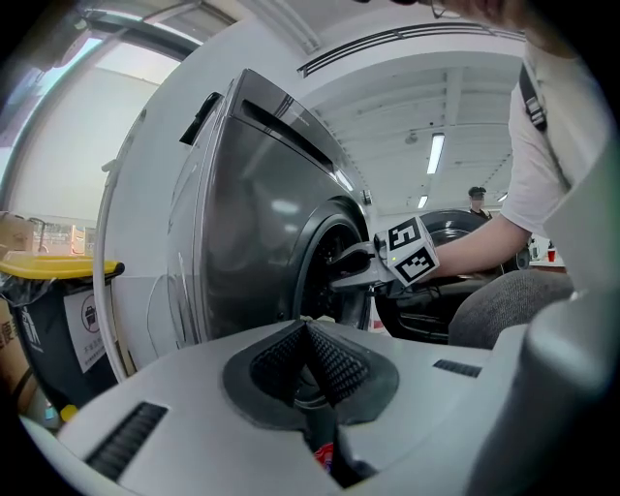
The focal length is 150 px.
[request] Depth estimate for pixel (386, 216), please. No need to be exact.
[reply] Approximately 187 inches.
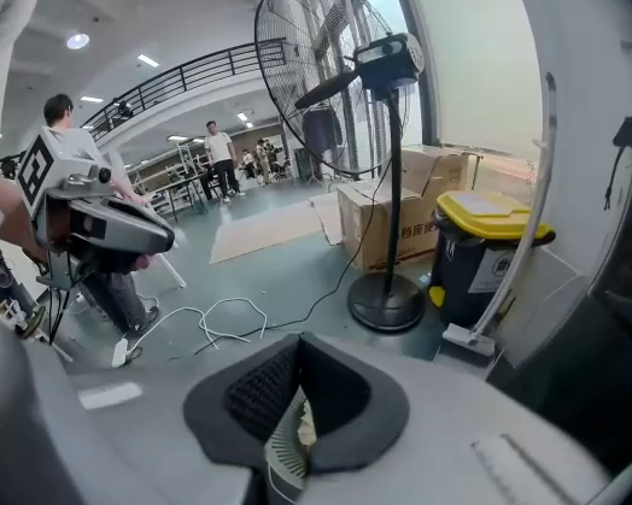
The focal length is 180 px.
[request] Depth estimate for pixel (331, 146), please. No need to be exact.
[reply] Approximately 102 inches.
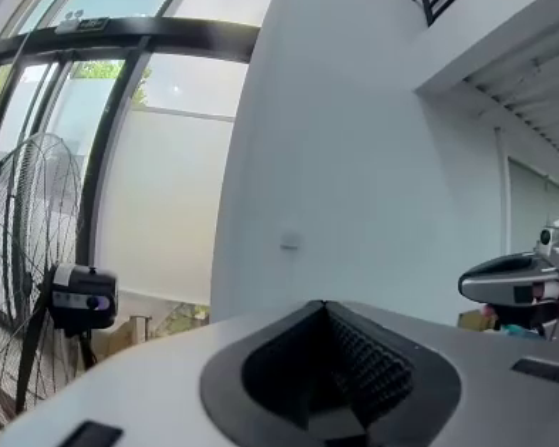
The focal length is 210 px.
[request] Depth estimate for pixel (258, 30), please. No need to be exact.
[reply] Approximately 49 inches.
